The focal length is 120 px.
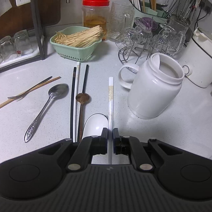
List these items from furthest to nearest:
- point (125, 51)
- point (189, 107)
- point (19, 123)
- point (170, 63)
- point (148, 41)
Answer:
point (125, 51)
point (148, 41)
point (189, 107)
point (19, 123)
point (170, 63)

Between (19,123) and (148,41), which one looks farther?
(148,41)

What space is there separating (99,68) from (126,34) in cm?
12.6

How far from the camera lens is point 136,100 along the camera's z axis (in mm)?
230

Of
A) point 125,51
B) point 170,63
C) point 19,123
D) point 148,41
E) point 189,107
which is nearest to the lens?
point 170,63

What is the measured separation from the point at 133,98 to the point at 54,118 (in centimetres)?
16.4

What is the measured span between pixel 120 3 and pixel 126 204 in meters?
0.532

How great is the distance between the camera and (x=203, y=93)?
339 millimetres

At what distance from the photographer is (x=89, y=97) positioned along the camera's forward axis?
267mm

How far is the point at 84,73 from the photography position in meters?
0.309

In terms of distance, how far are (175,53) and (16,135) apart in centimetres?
54.0

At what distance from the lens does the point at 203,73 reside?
0.995 feet

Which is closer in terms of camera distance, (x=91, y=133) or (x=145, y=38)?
(x=91, y=133)

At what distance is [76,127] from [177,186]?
8.22 inches

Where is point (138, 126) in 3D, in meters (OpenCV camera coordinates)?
(0.067, 0.042, 0.246)

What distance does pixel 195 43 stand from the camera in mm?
280

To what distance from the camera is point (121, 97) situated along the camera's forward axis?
0.921 ft

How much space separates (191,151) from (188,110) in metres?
0.117

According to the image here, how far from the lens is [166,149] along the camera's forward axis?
0.075 meters

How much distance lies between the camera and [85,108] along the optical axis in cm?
25.6

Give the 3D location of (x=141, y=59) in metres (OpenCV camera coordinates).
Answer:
(0.116, -0.152, 0.373)

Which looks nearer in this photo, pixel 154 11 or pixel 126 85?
pixel 126 85

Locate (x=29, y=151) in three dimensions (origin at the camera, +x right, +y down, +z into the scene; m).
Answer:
(-0.146, 0.087, 0.191)
